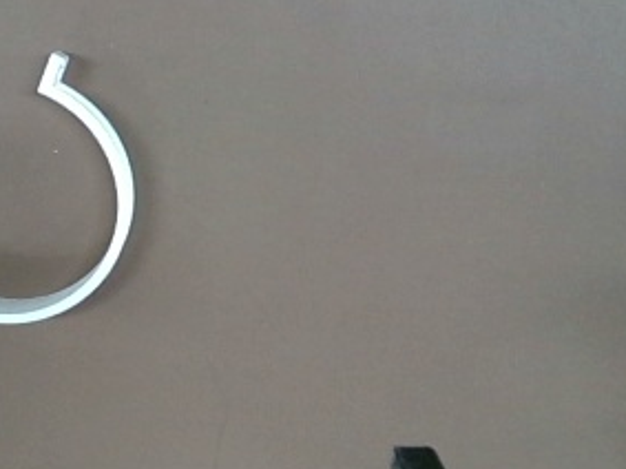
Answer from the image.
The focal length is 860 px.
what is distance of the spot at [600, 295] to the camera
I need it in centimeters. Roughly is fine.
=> 59cm or so.
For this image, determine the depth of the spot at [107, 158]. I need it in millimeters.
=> That's 523mm.
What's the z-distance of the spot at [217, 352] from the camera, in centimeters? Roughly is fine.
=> Around 57cm.
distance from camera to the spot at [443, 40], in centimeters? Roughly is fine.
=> 53cm.
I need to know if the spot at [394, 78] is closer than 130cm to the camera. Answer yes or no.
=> Yes.
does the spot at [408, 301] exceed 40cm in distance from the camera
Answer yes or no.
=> Yes.
